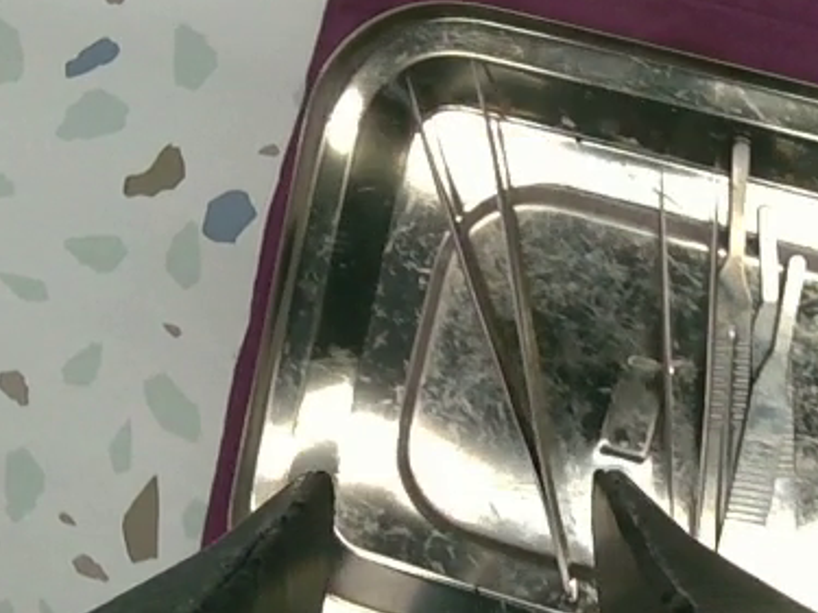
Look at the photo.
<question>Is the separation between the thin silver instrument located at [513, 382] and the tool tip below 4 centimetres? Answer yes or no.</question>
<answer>No</answer>
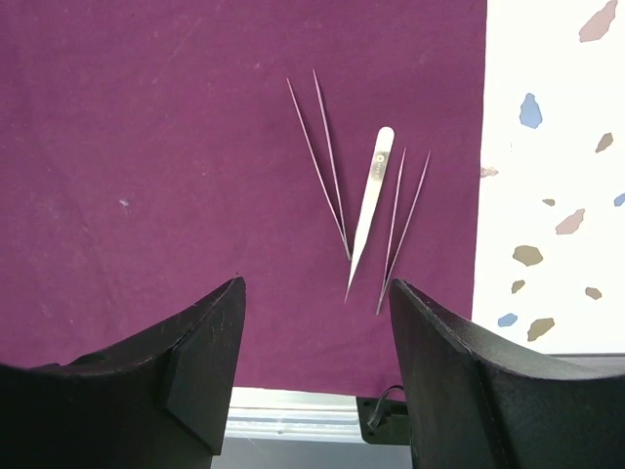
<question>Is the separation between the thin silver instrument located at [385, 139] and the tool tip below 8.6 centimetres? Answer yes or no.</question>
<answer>No</answer>
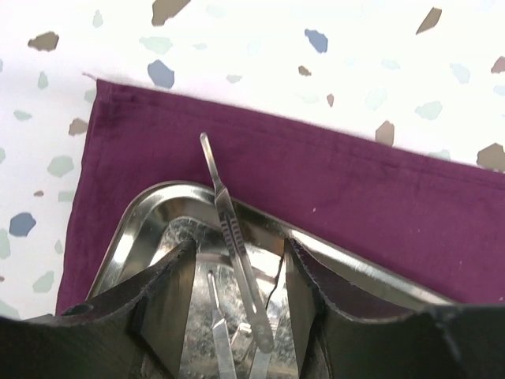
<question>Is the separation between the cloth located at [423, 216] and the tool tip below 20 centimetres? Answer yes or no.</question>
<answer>Yes</answer>
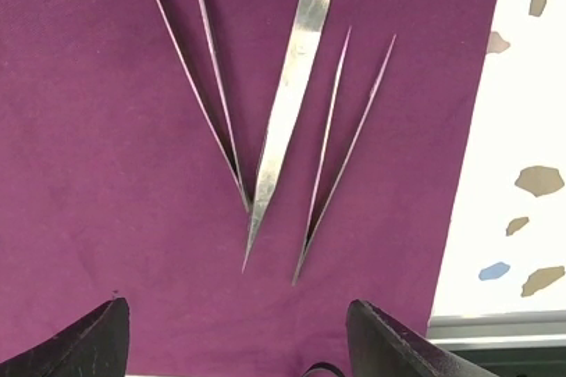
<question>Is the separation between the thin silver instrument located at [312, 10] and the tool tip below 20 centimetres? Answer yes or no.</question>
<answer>Yes</answer>
